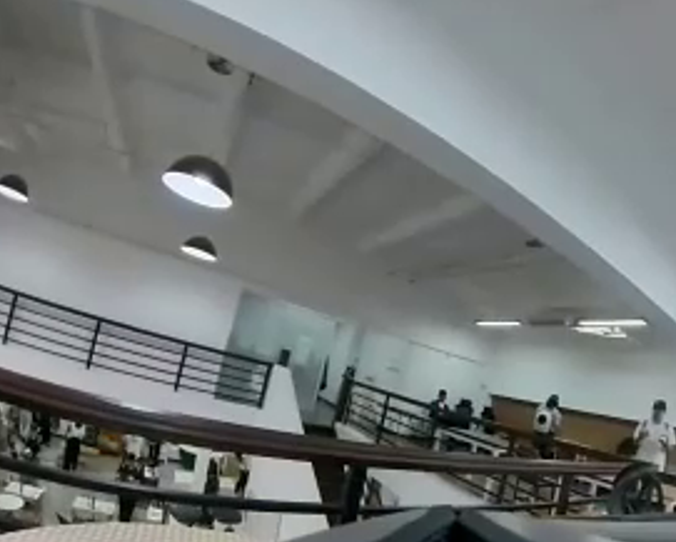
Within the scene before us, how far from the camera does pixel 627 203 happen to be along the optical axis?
2.595m

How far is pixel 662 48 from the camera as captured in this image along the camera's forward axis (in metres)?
2.260

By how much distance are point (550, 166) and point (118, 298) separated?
9.064 m

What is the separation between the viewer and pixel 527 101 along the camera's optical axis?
2.170m

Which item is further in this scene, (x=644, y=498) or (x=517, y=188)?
(x=517, y=188)

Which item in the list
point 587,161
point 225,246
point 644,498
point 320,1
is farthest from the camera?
point 225,246

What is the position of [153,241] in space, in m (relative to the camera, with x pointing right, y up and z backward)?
(-4.146, 0.726, -8.656)

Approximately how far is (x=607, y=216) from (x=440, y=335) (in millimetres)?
7387

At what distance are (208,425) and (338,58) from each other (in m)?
1.533

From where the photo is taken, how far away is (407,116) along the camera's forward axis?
1709 mm

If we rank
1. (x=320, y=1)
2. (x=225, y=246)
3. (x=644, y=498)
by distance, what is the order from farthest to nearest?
(x=225, y=246) → (x=320, y=1) → (x=644, y=498)

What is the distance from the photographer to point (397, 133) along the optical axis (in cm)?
183.8

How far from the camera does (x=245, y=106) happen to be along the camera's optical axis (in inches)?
223.21

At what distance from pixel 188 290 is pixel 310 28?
853.6cm

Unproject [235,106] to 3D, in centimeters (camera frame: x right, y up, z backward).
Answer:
(-154.4, 238.4, -558.6)

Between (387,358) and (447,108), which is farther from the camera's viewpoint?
(387,358)

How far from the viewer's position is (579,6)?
234.8cm

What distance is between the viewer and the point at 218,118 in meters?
5.977

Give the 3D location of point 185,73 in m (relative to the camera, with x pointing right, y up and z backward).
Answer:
(-2.156, 2.678, -5.111)

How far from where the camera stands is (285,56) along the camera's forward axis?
1577mm

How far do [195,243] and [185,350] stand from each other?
110.20 inches

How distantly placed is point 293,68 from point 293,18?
21.8cm

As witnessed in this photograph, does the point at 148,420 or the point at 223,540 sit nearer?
the point at 223,540
